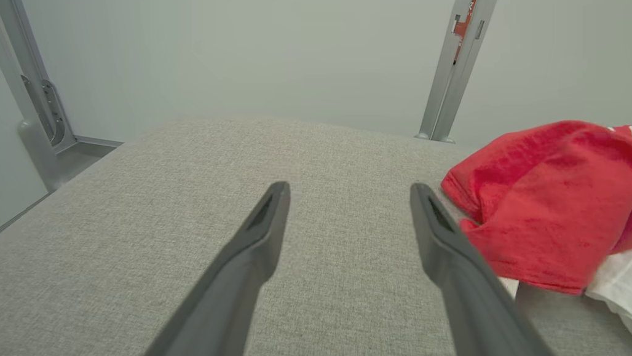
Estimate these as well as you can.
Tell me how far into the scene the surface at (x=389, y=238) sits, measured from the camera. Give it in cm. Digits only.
23.9
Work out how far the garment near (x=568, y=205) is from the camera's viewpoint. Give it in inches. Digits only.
7.2
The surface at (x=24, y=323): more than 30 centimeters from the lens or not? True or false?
False.
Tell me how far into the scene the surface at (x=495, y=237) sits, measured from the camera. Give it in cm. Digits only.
19.3
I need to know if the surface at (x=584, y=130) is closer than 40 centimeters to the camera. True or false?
True.
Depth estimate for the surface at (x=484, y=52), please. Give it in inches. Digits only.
23.1
